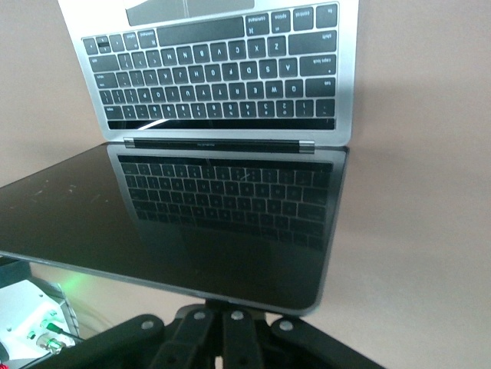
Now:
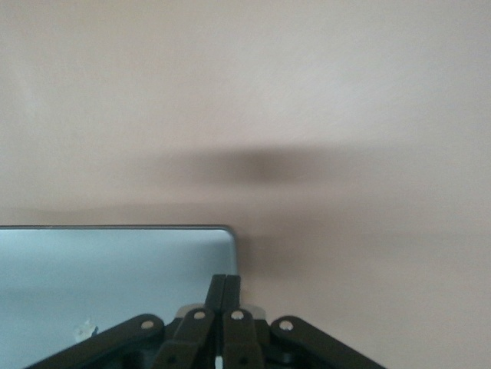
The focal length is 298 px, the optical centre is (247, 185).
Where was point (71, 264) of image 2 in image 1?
out of view
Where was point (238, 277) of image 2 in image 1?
on the gripper
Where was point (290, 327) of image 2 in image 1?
on the gripper
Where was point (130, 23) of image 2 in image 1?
out of view
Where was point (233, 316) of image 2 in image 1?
on the gripper
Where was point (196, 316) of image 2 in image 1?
on the gripper
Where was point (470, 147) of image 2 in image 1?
out of view
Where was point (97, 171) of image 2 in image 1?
out of view
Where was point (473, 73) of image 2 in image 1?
out of view
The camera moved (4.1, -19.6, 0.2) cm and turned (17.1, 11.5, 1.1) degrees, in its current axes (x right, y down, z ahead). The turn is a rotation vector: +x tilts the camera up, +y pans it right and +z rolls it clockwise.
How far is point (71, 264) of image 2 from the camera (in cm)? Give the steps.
In image 1: out of view, so can't triangulate
Depth by eye ≈ 28.3 cm
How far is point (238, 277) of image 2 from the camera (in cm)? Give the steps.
In image 1: it moves with the camera, so can't triangulate
Depth by eye ≈ 15.5 cm
